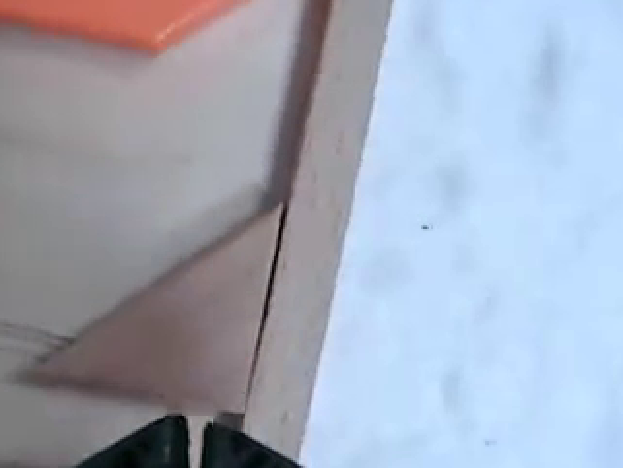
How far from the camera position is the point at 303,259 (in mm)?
143

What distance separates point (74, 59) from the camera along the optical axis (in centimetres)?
14.6

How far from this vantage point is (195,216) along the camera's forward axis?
5.80 inches

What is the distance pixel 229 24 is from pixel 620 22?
2.62 inches

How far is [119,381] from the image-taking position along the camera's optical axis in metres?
0.14

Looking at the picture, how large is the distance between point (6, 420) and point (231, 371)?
0.04 m

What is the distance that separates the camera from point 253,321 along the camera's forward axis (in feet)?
0.48

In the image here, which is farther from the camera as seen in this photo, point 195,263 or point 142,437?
point 195,263

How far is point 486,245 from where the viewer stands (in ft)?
0.51

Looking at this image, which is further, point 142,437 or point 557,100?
point 557,100

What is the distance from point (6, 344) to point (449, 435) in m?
0.08

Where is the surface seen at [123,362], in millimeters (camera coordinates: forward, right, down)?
(144, -32, 21)

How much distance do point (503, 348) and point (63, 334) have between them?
0.247 feet

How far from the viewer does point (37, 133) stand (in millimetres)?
145

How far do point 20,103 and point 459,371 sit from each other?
87mm

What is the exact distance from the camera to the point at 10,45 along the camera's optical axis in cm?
14.5

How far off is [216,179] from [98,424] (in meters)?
0.05

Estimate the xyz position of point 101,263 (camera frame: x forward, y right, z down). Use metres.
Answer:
(0.145, -0.035, 0.005)

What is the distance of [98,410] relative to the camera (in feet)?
0.47

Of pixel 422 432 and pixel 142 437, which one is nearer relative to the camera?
pixel 142 437

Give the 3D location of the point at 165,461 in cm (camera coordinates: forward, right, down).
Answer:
(11.5, -2.0, 3.1)
